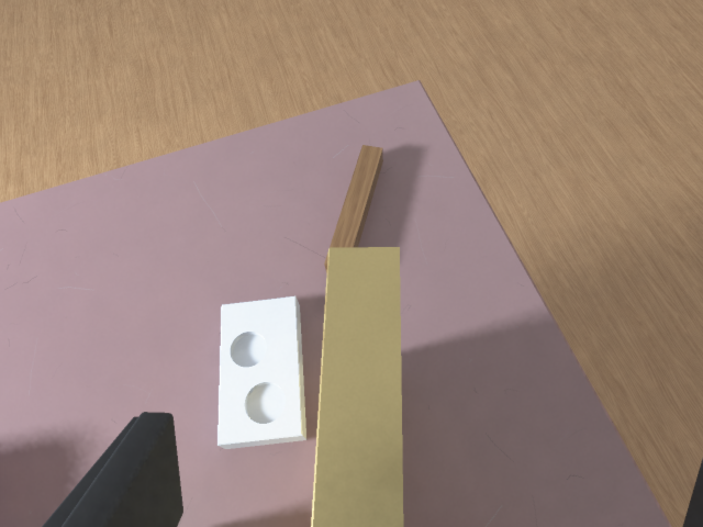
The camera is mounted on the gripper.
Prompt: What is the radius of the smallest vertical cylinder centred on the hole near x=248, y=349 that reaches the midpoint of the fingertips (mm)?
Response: approx. 106 mm

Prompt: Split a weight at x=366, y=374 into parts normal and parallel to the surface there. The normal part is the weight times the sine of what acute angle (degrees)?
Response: approx. 90 degrees

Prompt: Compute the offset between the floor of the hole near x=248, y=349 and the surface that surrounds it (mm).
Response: approx. 5 mm

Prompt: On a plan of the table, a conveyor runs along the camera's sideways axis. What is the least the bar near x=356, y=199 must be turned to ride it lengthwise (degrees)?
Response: approx. 75 degrees

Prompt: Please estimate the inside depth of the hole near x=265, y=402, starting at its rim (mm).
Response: approx. 4 mm

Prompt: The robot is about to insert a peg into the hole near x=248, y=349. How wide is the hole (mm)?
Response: approx. 19 mm

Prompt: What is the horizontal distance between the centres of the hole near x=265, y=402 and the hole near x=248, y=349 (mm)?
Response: approx. 29 mm

